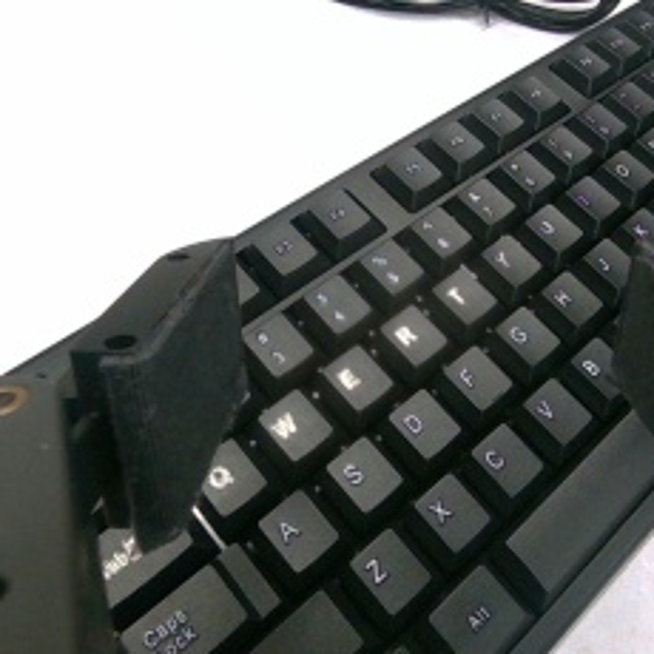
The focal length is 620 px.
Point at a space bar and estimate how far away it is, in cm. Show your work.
Location: (567, 530)
Edge pixels: (558, 486), (609, 536)
Size in pixels = sqrt((609 - 558)^2 + (536 - 486)^2) = 71 px
Real size: about 1.6 cm
Depth = focal length * real size / size in pixels = 620 * 1.6 / 71 = 14.0 cm
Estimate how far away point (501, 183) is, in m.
0.188
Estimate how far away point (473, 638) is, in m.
0.127
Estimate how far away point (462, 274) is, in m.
0.167
